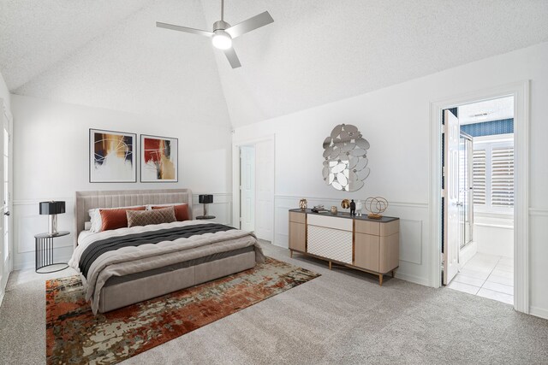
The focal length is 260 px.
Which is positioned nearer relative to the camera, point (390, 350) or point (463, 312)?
point (390, 350)

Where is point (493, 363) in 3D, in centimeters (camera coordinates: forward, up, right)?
(193, -134, 162)

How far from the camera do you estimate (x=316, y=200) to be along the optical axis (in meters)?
4.73

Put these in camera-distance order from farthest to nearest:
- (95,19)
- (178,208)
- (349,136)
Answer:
(178,208)
(349,136)
(95,19)

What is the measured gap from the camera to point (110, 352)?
2.03 meters

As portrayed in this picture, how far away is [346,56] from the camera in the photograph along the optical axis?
11.9 feet

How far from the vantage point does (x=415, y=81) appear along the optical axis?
137 inches

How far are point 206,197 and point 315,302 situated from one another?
11.3 ft

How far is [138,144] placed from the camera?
501 centimetres

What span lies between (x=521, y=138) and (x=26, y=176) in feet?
21.1

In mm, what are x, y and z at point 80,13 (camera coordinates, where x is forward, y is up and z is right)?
(2943, 1899, -2172)

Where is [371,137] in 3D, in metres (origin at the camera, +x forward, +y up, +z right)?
(3.97, 0.69, 1.47)

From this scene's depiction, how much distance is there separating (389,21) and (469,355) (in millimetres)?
3332

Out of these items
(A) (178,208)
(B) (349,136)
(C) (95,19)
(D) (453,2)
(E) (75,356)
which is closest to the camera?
(E) (75,356)

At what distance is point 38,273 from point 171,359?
10.3 ft

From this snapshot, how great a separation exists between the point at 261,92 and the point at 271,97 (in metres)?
0.23

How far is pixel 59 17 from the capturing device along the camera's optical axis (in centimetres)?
283

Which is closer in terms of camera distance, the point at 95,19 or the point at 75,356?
the point at 75,356

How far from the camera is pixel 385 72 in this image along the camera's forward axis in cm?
357

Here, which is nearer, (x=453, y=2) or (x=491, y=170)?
(x=453, y=2)

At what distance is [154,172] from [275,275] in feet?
10.5

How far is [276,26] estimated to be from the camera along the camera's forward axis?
3666 mm

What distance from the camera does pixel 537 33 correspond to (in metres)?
2.56
